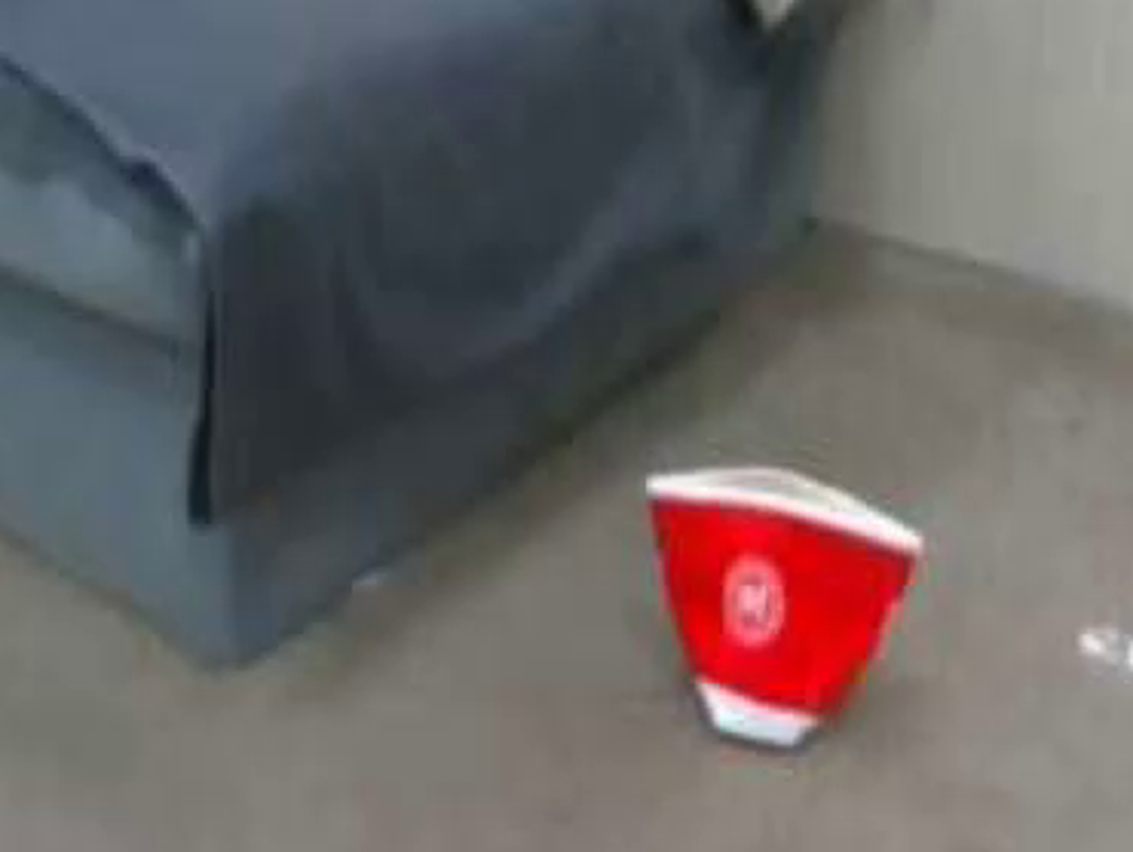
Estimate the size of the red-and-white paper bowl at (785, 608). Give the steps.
Physical size: about 12.3 cm
Edges: (672, 608), (895, 608)
Size in the image = 895 - 672 = 223 px
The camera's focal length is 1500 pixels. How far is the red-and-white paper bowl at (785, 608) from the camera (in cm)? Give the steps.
Depth = focal length * physical size / size in the image = 1500 * 12.3 / 223 = 82.7 cm
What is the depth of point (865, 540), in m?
0.818
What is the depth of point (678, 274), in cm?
116.5
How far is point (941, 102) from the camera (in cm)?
128.3
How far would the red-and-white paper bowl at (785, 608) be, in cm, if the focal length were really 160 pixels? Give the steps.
Depth = focal length * physical size / size in the image = 160 * 12.3 / 223 = 8.8 cm
